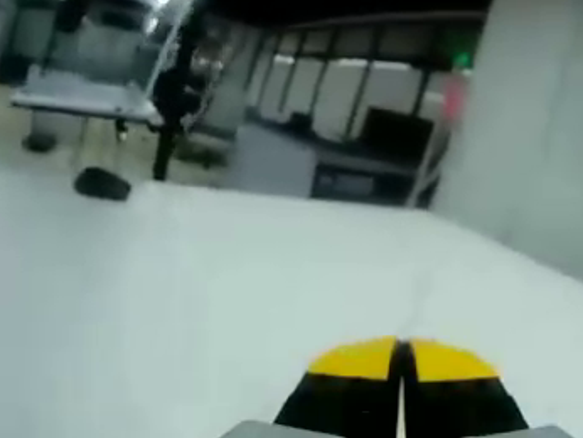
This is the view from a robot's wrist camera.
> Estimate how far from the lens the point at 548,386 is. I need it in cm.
27.2 centimeters
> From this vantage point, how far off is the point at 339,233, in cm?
64.8 centimeters
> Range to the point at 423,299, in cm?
45.3 centimeters
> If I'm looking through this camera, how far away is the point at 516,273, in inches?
24.4 inches
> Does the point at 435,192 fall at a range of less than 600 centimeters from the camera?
yes
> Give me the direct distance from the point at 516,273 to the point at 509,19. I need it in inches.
108.4 inches
